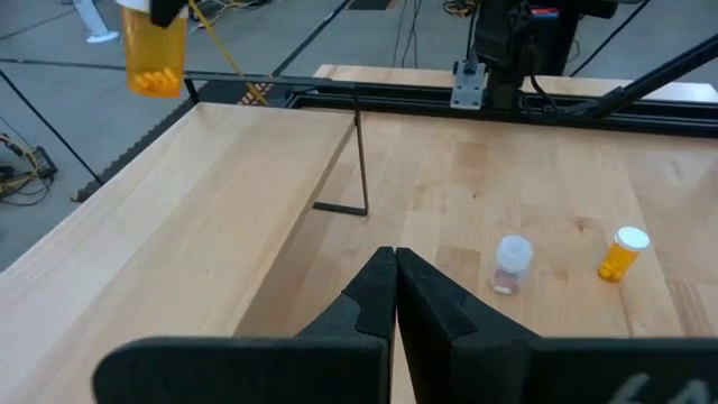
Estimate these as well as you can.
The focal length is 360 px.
Input: Which is closer to the gripper's jaws: the white bottle at <514, 251>, or the orange medicine bottle at <632, 241>?
Output: the white bottle
